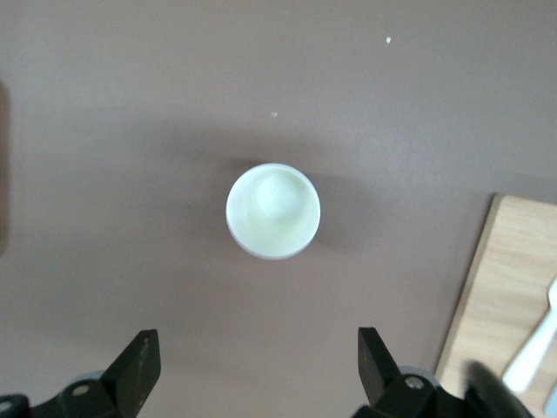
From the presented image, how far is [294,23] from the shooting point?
0.317 m

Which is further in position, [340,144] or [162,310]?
[162,310]

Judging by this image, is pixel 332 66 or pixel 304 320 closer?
pixel 332 66

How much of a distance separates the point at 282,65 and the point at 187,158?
0.437 ft

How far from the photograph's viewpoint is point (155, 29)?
332 mm

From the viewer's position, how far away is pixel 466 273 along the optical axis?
1.111 ft

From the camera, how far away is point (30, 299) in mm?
402

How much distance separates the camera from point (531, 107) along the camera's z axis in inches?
12.06

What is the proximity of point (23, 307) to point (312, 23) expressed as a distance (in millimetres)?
459

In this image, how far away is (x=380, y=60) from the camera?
314 mm

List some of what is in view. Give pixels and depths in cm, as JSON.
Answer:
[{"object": "wooden board", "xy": [505, 306], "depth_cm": 32.7}, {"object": "white utensil", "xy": [531, 347], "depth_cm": 32.9}]

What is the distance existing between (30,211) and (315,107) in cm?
34.0

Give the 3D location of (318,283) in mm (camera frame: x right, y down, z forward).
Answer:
(40, 78, 358)

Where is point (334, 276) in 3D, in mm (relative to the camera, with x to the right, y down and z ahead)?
(57, 69, 354)

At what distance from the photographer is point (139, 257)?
1.233ft

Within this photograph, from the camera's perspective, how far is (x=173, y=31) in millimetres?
331

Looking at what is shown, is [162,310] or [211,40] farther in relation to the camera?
[162,310]

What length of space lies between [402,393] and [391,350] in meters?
0.292
